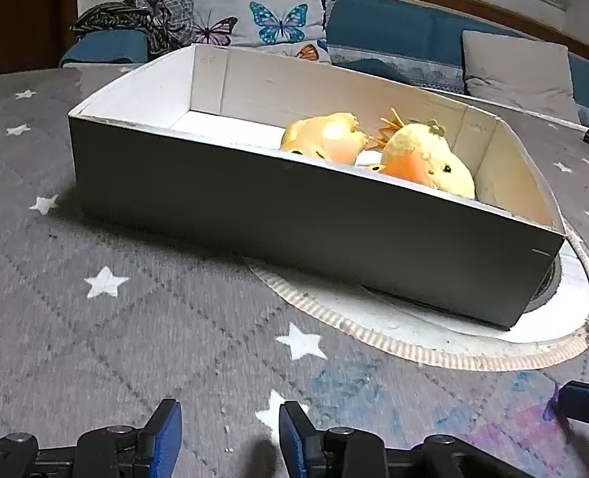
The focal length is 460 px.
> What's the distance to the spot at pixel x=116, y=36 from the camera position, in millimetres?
1232 mm
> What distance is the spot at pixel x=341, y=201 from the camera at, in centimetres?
22.6 cm
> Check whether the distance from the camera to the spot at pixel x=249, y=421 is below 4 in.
No
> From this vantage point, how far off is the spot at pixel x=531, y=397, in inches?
8.2 in
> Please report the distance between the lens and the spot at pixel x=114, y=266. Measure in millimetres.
239 mm
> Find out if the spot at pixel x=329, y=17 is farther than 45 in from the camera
Yes
